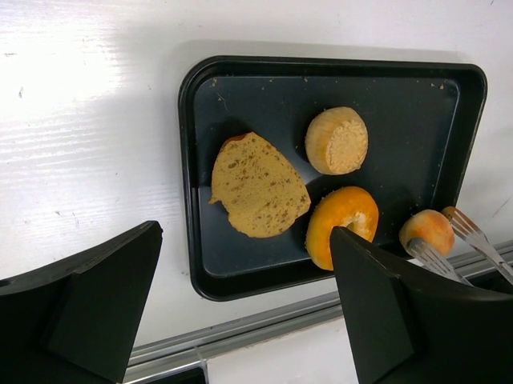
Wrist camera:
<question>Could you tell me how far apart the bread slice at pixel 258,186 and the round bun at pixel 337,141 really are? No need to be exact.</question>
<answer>3 inches</answer>
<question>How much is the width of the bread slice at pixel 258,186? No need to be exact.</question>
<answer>3 inches</answer>
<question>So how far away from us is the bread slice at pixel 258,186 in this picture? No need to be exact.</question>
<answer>12 inches</answer>
